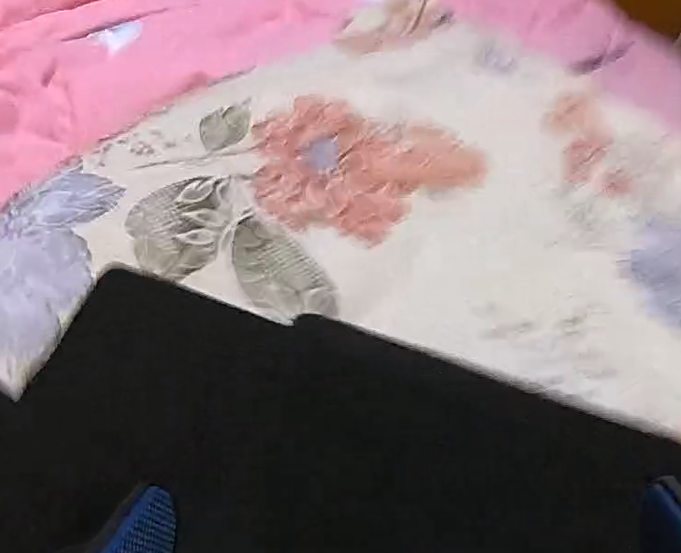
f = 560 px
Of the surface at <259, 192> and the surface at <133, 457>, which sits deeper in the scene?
surface at <259, 192>
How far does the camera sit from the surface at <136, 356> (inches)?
5.3
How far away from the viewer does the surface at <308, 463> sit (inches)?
4.9
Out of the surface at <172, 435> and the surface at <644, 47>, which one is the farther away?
surface at <644, 47>
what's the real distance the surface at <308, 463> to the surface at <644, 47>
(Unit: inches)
54.3
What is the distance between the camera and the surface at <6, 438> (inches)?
4.6
